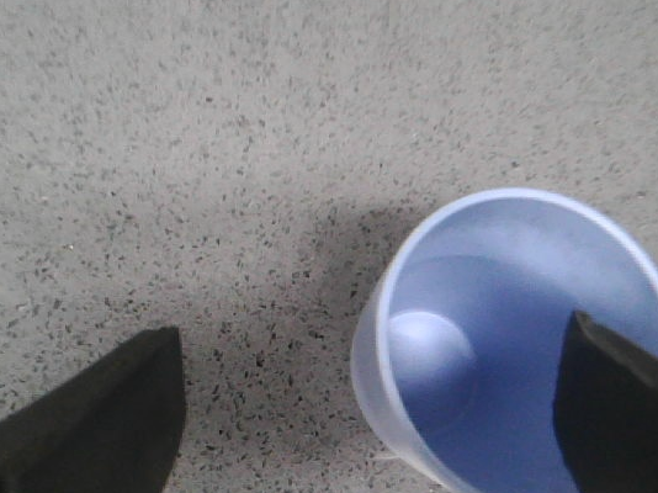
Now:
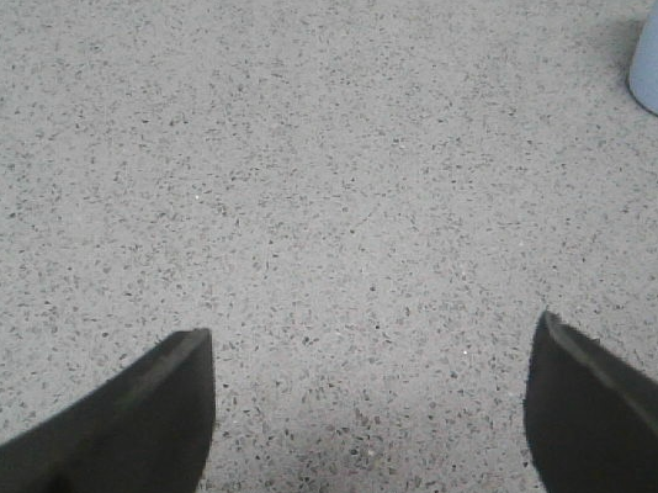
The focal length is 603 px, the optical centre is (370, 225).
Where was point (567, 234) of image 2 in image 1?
out of view
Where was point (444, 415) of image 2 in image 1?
out of view
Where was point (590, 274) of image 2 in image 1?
out of view
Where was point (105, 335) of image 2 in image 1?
out of view
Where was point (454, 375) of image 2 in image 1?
out of view
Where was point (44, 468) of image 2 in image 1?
on the gripper
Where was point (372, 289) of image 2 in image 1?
out of view
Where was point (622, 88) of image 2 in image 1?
out of view
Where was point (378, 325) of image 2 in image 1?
out of view
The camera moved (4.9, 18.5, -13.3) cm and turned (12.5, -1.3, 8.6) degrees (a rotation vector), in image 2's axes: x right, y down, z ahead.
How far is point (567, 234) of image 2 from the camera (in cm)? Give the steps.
Match in image 1: out of view, so can't triangulate
Estimated depth ≈ 32.0 cm
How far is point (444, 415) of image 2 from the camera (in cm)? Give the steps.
Match in image 1: out of view, so can't triangulate
Estimated depth ≈ 26.2 cm
